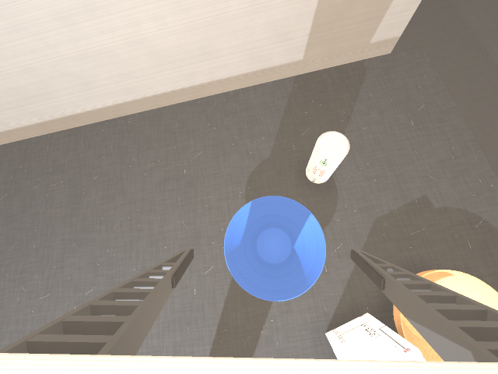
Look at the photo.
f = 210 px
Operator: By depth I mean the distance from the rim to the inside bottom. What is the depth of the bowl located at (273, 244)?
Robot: About 6.7 cm
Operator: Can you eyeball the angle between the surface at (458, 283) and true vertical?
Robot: About 25 degrees
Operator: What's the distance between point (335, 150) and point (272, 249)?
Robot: About 22.8 cm
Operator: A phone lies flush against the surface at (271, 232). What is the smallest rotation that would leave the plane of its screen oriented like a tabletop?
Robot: About 1 degree
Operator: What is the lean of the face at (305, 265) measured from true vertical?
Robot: About 38 degrees
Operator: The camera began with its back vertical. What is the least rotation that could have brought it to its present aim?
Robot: About 72 degrees
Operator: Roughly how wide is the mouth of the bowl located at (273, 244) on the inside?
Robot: About 17.6 cm
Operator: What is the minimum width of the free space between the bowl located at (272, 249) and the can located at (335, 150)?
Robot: About 7.1 cm
